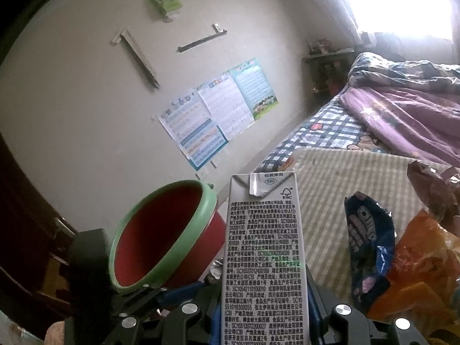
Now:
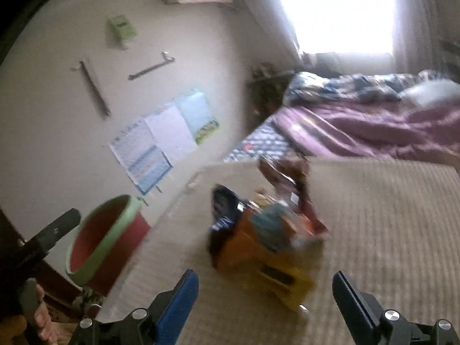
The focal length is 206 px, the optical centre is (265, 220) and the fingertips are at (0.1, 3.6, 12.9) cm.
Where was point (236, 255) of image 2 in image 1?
[399, 306]
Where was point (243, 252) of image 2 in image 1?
[410, 303]
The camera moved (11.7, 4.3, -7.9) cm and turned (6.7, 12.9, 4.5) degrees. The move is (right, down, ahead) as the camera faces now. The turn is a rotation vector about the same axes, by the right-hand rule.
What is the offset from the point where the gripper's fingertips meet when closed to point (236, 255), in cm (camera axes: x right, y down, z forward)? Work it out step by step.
In image 1: (399, 306)
Lens distortion: too large to triangulate
Estimated depth ≈ 21.8 cm
Right of the camera = (x - centre x) × depth / focal length = (236 - 265) × 21.8 / 206 = -3.1 cm
Down from the camera = (y - centre y) × depth / focal length = (255 - 220) × 21.8 / 206 = 3.7 cm
From the fingertips = (right, down, depth) - fingertips = (-3.1, 3.7, 21.8) - (0.1, 3.6, 12.9) = (-3.2, 0.1, 8.9) cm
Between the fingers? no
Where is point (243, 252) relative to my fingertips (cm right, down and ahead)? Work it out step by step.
In image 1: (410, 303)
Lens distortion: too large to triangulate
Estimated depth ≈ 20.9 cm
Right of the camera = (x - centre x) × depth / focal length = (243 - 265) × 20.9 / 206 = -2.2 cm
Down from the camera = (y - centre y) × depth / focal length = (252 - 220) × 20.9 / 206 = 3.2 cm
From the fingertips = (right, down, depth) - fingertips = (-2.2, 3.2, 20.9) - (0.1, 3.6, 12.9) = (-2.3, -0.4, 8.0) cm
Between the fingers? no
